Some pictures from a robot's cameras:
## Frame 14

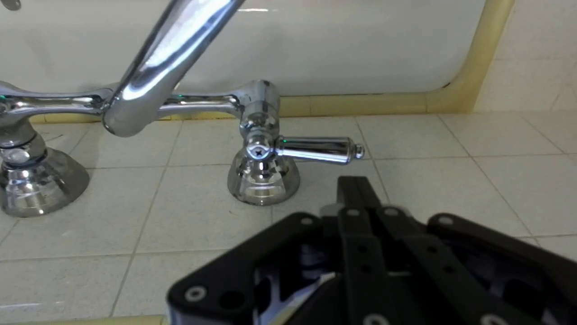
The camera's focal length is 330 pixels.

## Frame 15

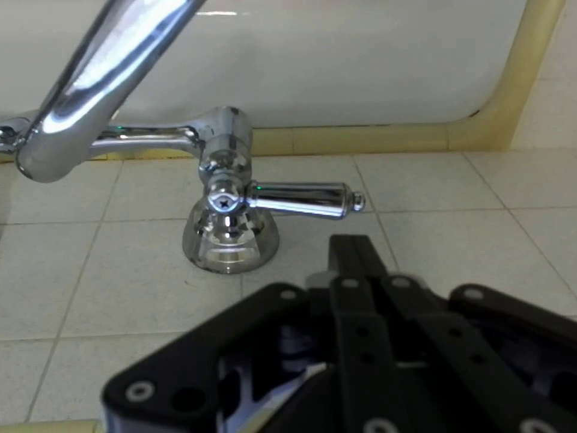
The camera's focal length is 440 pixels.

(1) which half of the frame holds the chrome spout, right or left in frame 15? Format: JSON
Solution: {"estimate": "left"}
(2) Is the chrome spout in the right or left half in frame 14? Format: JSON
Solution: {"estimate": "left"}
